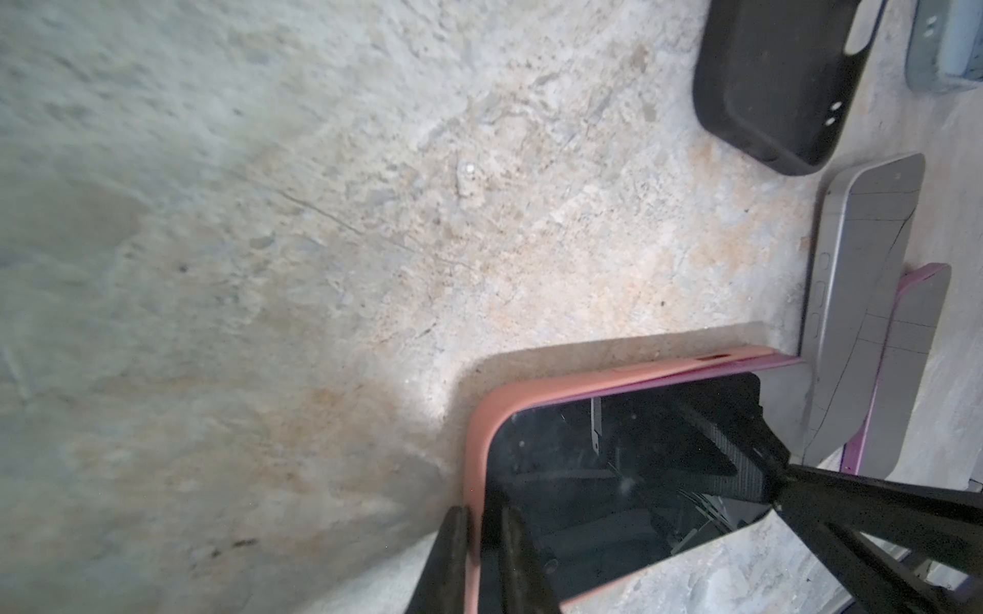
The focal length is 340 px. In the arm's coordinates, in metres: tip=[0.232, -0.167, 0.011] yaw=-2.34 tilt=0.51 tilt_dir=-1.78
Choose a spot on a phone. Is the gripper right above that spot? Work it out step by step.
Phone: at (581, 451)
Where the gripper would land: (471, 526)
Gap right in the picture ≈ 0.032 m
Gap up in the picture ≈ 0.016 m
Picture right, in the arm's axes = (cos(yaw), sin(yaw)) = (cos(-2.34), sin(-2.34)) = (-0.696, -0.718)
Picture up, in the arm's axes = (-sin(yaw), cos(yaw)) = (0.718, -0.696)
Move = gap right × picture right + gap up × picture up = 0.032 × (-0.696, -0.718) + 0.016 × (0.718, -0.696) = (-0.011, -0.034) m
New position = tip + move = (0.232, -0.167) + (-0.011, -0.034) = (0.221, -0.201) m
Distance to move = √((-0.011)² + (-0.034)²) = 0.036 m
Lined up (within 0.02 m)? 0.036 ≥ 0.02, so no
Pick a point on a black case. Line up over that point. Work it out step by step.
Black case: at (776, 73)
Where the gripper would land: (471, 526)
Gap right in the picture ≈ 0.115 m
Gap up in the picture ≈ 0.124 m
Picture right, in the arm's axes = (cos(yaw), sin(yaw)) = (cos(-2.34), sin(-2.34)) = (-0.696, -0.718)
Picture up, in the arm's axes = (-sin(yaw), cos(yaw)) = (0.718, -0.696)
Move = gap right × picture right + gap up × picture up = 0.115 × (-0.696, -0.718) + 0.124 × (0.718, -0.696) = (0.009, -0.169) m
New position = tip + move = (0.232, -0.167) + (0.009, -0.169) = (0.241, -0.336) m
Distance to move = √(0.009² + (-0.169)²) = 0.169 m
Lined up before moving (within 0.02 m)? 0.169 ≥ 0.02, so no
